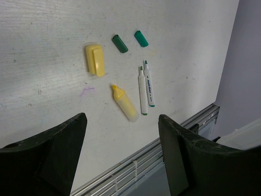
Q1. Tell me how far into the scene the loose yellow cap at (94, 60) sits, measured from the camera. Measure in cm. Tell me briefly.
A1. Looks like 22.4 cm.

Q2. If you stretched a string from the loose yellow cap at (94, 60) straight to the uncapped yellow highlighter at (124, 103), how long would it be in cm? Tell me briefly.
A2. Estimated: 10.5 cm.

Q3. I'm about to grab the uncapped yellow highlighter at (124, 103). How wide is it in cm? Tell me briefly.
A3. It's about 2.3 cm across.

